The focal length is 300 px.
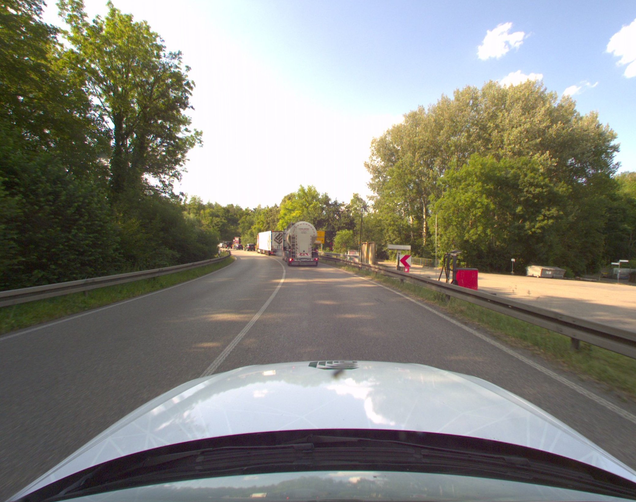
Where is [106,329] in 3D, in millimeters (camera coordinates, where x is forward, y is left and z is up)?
(5931, 4068, -1492)

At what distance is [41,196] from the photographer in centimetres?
914

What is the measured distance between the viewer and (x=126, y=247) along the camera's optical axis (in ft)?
50.7

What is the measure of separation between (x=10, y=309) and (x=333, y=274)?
12869 mm

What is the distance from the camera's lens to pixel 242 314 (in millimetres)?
7026

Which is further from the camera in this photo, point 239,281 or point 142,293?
point 239,281

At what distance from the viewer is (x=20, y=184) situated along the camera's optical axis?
29.7 feet

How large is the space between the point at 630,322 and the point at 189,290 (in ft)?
49.0

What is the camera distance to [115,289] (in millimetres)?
10093

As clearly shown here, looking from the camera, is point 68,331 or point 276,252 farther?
point 276,252

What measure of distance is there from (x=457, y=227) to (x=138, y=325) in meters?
36.1

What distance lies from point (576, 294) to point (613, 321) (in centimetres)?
900

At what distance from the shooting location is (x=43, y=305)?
707 centimetres

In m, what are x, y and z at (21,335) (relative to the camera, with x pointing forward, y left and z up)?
(5.59, 5.32, -1.50)

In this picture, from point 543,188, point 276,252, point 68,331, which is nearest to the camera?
point 68,331

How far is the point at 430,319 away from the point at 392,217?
4248 cm

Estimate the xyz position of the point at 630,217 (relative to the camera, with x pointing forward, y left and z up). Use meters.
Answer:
(74.46, -81.49, 8.56)

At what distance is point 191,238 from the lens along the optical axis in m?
19.9

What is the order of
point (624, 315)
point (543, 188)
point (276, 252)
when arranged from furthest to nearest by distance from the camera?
point (276, 252) > point (543, 188) > point (624, 315)

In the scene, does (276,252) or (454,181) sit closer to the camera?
(454,181)

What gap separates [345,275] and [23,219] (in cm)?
1292

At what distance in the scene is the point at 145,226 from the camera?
796 inches

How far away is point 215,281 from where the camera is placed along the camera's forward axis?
550 inches
